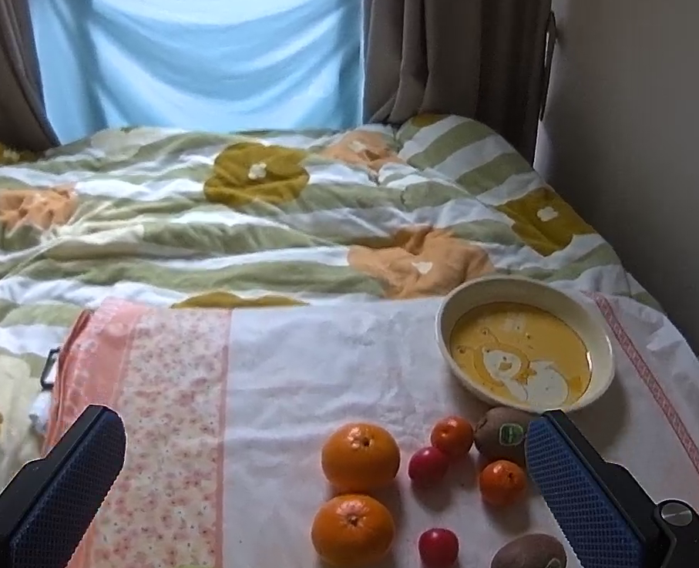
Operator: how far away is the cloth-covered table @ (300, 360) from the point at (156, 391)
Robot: I get 148 millimeters.
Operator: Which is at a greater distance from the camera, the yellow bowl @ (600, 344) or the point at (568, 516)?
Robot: It's the yellow bowl @ (600, 344).
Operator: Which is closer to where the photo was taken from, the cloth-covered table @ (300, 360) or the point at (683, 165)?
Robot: The cloth-covered table @ (300, 360) sits closer.
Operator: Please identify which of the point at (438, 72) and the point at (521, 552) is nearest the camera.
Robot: The point at (521, 552) is the nearer one.
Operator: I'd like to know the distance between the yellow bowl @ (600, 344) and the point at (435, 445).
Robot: It comes to 231 millimeters.
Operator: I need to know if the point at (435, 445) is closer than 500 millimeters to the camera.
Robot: Yes.
